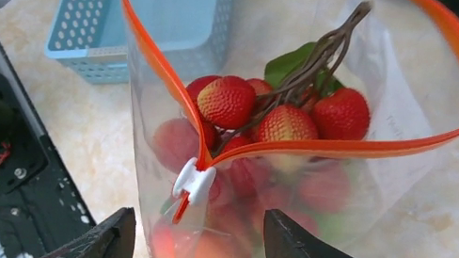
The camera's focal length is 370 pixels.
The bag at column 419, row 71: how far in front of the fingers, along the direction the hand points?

23.7 cm

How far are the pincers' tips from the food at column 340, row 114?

12.7 cm

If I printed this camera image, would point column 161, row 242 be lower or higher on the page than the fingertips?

lower

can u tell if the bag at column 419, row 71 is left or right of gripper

right

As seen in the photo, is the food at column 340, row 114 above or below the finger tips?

above

